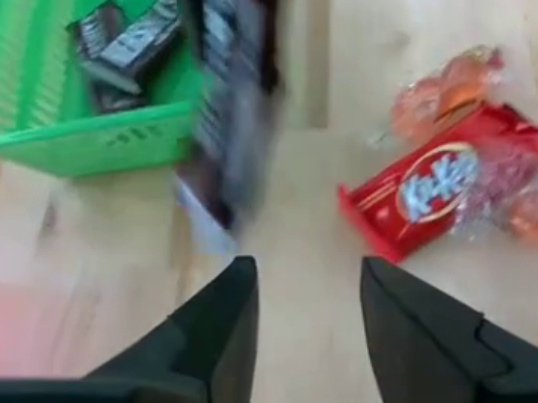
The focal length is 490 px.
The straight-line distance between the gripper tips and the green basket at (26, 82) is 7.0 inches.
